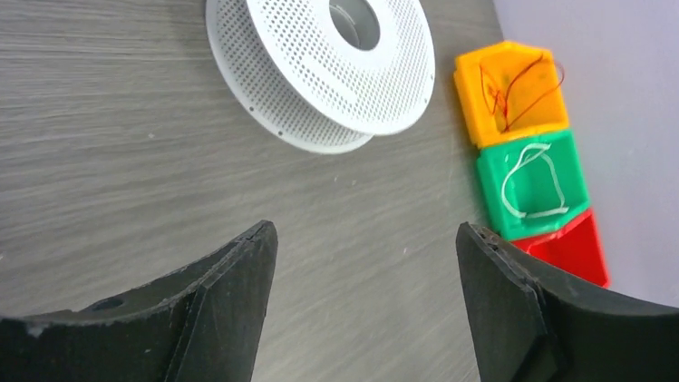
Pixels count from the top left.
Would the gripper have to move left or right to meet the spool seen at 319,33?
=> Easy: left.
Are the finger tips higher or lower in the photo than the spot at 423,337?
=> The finger tips are higher in the photo.
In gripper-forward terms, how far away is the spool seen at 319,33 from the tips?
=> 7.6 inches in the pointing direction.
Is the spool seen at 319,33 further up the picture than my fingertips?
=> Yes.
